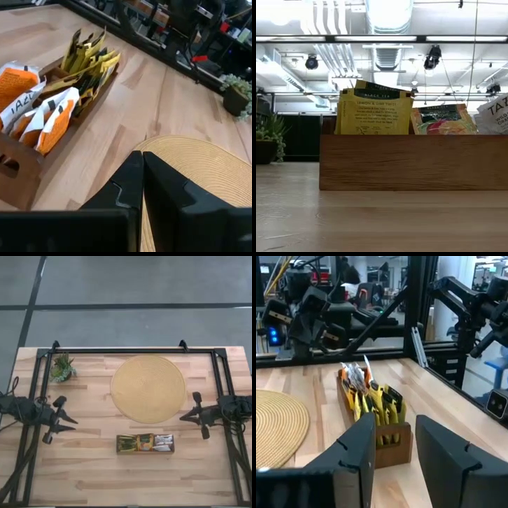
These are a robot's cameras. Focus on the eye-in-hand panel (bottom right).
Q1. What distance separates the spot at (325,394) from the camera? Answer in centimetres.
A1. 40.5 centimetres

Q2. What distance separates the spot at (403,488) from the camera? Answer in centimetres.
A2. 24.2 centimetres

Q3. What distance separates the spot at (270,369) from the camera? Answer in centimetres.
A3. 48.5 centimetres

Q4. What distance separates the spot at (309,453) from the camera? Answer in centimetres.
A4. 28.4 centimetres

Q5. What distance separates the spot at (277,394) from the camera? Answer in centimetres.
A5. 40.0 centimetres

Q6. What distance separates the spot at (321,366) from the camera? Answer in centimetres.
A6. 50.4 centimetres

